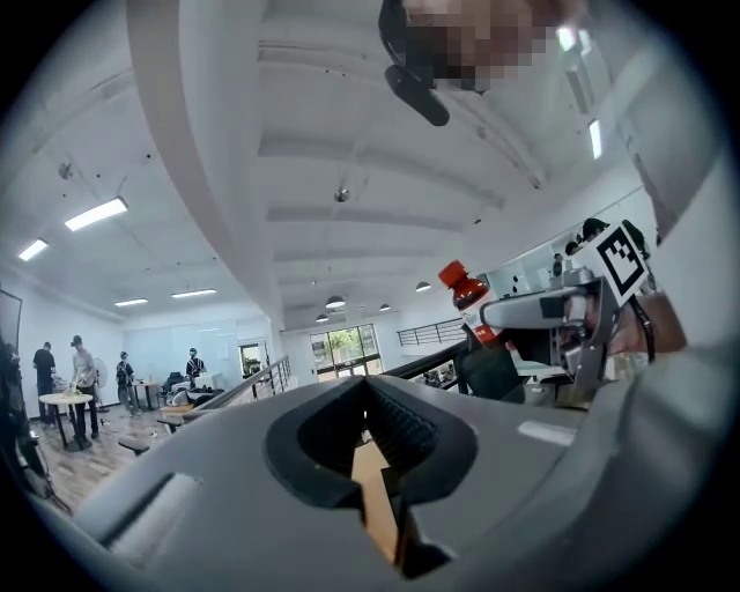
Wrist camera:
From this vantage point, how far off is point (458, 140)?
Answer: 2115 millimetres
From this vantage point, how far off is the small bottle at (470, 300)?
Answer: 173 millimetres
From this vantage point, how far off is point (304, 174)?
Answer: 2382 millimetres
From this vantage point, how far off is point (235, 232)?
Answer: 1299 millimetres
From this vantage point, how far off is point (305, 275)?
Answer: 5496 millimetres
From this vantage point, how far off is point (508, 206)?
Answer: 4033 millimetres
